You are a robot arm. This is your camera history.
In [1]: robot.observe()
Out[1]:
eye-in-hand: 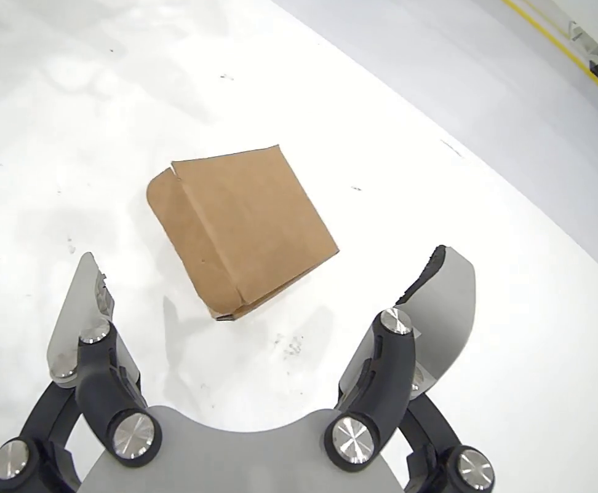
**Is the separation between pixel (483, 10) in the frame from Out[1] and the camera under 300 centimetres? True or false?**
true

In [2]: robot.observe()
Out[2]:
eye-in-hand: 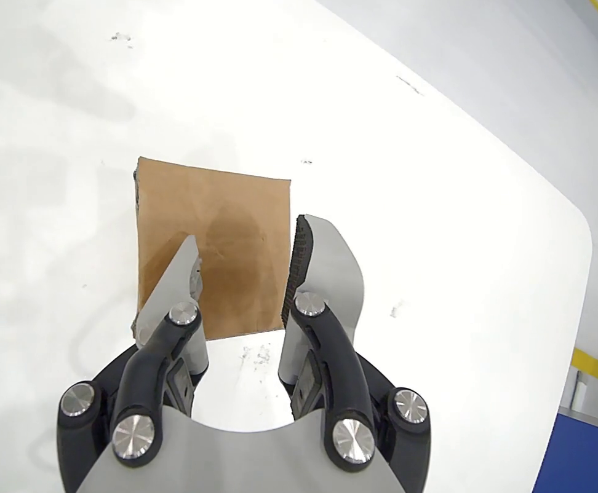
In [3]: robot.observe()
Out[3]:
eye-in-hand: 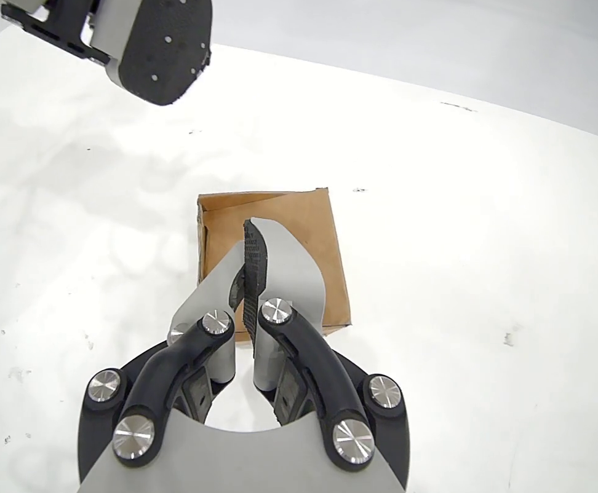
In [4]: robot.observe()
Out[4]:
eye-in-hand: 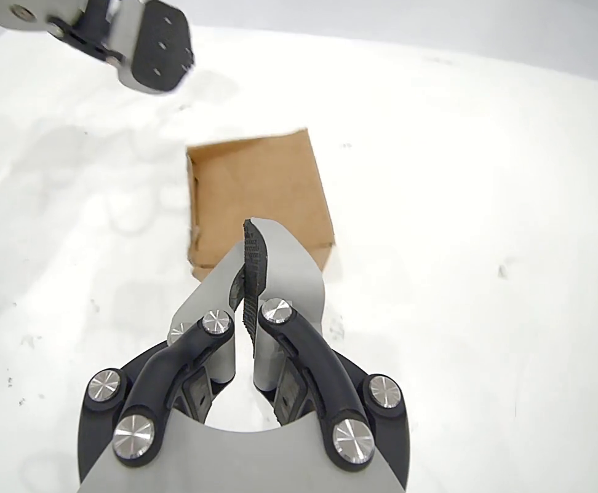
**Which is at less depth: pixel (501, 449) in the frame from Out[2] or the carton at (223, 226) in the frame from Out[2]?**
carton at (223, 226) in the frame from Out[2]

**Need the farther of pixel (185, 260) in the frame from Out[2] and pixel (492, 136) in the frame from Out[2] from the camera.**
pixel (492, 136) in the frame from Out[2]

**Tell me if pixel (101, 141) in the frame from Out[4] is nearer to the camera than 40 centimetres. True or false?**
true

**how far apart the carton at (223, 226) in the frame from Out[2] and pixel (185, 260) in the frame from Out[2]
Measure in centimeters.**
3.0

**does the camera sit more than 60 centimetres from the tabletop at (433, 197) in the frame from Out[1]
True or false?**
false

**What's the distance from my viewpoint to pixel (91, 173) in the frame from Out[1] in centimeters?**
22.0

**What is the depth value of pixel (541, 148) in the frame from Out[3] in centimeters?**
30.2

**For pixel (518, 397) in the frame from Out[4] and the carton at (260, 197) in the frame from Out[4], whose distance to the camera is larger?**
pixel (518, 397) in the frame from Out[4]

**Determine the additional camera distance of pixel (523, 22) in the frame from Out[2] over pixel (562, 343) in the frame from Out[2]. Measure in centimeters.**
120.8

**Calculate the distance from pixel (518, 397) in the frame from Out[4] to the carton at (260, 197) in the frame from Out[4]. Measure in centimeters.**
21.5

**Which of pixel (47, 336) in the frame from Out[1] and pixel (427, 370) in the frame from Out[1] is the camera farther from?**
pixel (47, 336) in the frame from Out[1]

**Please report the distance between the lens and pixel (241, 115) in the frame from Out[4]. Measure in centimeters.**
29.3

